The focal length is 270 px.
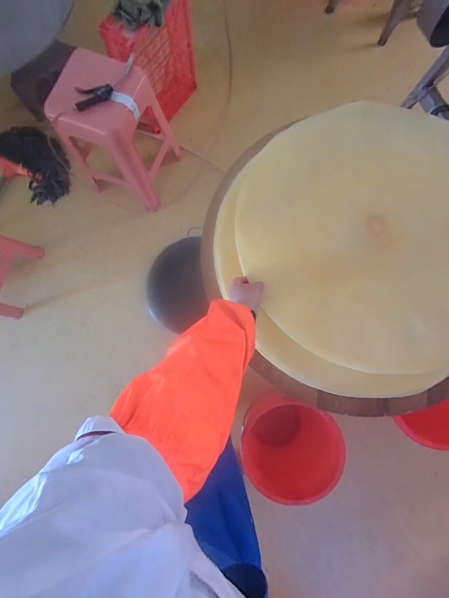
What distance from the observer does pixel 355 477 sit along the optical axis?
1095 millimetres

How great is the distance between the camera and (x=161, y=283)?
890mm

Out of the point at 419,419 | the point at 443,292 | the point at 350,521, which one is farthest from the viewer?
the point at 350,521

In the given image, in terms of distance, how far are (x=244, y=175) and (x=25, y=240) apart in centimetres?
102.5

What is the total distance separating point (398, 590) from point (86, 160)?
2.119 m

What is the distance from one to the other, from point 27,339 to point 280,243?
1.169m

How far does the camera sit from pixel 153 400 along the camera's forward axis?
25.8 centimetres

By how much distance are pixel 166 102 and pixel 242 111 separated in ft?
1.306

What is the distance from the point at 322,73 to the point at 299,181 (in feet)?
4.169

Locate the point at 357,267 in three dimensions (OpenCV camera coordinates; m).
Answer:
(0.313, -0.076, 0.626)

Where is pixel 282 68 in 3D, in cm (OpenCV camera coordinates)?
(31.6, -126.6, 142.1)

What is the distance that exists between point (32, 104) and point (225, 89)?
3.020ft

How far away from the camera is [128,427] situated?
0.239m

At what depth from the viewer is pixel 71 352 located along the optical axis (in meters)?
1.253

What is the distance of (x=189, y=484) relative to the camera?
233 mm

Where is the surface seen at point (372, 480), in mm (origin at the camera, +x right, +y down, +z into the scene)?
(588, 720, 1089)

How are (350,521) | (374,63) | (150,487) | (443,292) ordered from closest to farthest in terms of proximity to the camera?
(150,487), (443,292), (350,521), (374,63)

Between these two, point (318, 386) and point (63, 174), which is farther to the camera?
point (63, 174)

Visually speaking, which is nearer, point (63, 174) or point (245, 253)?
point (245, 253)

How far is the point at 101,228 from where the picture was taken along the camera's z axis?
1207mm

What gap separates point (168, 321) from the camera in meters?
0.912

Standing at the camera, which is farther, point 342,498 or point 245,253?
point 342,498

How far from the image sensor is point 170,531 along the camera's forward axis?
0.156m
